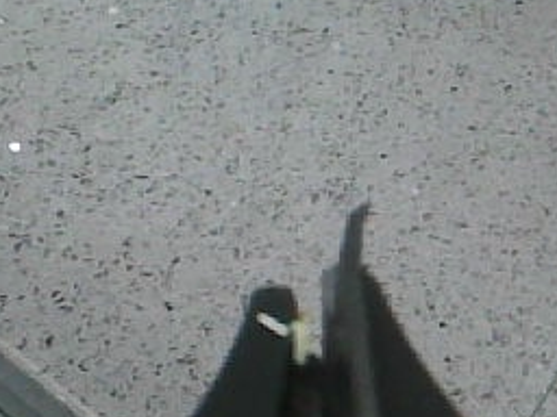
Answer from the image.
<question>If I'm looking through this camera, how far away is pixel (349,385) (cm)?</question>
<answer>approx. 9.4 centimetres</answer>
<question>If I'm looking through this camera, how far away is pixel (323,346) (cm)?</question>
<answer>approx. 10.3 centimetres</answer>
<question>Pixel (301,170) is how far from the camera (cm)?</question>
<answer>approx. 34.8 centimetres</answer>
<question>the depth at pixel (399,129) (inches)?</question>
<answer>approx. 14.1 inches</answer>
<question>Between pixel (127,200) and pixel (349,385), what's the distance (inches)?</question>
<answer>approx. 10.0 inches</answer>
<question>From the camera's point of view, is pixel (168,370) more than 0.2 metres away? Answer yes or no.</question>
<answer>yes</answer>
